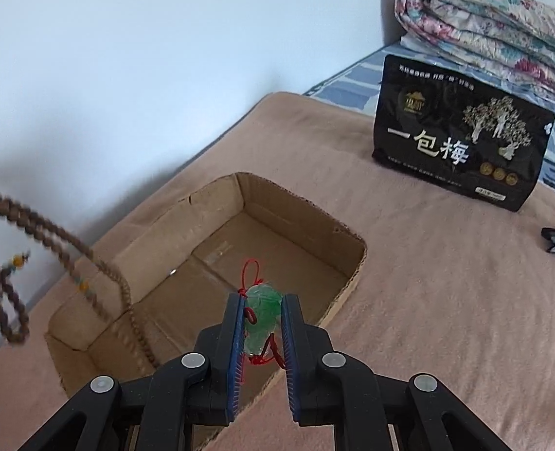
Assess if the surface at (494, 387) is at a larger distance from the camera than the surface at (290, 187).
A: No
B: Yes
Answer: A
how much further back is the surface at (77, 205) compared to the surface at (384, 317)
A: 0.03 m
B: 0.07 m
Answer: B
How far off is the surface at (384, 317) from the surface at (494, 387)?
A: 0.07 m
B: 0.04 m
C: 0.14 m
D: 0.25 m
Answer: C
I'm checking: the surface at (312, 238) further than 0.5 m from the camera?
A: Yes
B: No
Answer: B
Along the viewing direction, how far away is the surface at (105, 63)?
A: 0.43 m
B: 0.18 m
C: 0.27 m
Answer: C
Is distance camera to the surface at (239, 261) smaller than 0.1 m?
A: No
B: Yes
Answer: A
